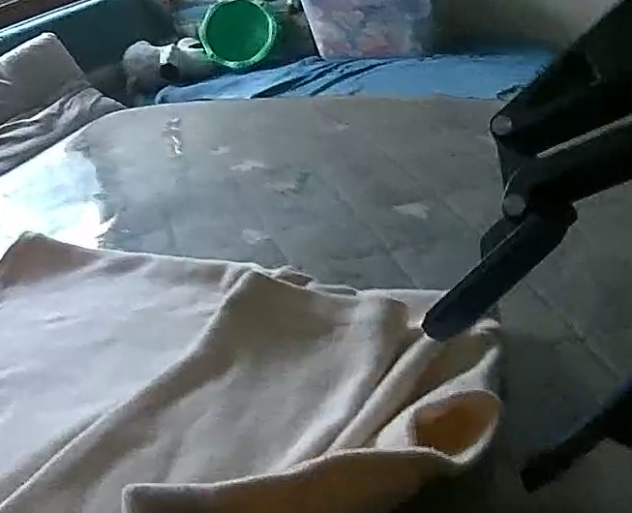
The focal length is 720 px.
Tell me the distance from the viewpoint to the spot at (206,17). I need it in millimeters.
About 2337 mm from the camera.

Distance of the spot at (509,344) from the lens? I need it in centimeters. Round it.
Approximately 30 cm.

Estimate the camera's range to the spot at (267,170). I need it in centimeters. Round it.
The camera is 53 cm from the spot at (267,170).

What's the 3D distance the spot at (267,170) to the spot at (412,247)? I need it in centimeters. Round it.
Roughly 18 cm.

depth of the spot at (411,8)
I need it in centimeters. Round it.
Estimated at 201 cm.

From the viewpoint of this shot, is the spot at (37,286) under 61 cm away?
Yes

